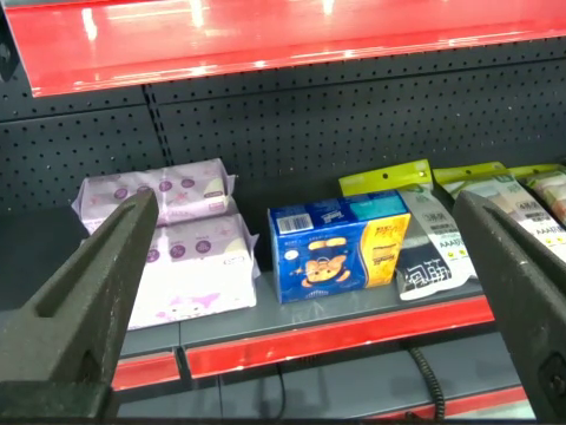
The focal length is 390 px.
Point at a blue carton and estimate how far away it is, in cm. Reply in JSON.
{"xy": [339, 247], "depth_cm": 46.3}
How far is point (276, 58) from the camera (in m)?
0.205
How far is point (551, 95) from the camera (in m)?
0.710
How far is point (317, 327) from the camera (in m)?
0.524
